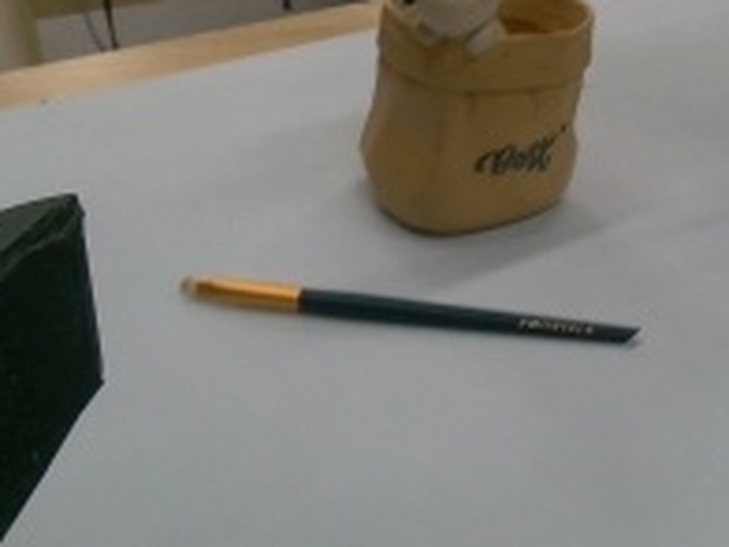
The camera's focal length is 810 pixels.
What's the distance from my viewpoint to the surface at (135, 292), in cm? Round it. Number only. 28
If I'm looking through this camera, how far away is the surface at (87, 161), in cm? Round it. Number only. 35
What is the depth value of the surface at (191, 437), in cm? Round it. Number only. 23
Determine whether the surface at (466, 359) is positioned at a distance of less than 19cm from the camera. nope
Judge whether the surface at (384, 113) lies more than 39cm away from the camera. nope
